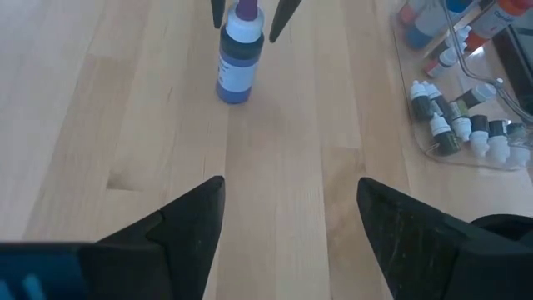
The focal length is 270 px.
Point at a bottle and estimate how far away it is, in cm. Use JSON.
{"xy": [241, 32], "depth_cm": 19.5}
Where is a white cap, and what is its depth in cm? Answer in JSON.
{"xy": [461, 124], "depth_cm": 28.4}
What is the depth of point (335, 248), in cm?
22.8
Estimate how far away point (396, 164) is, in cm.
27.5
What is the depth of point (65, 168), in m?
0.213
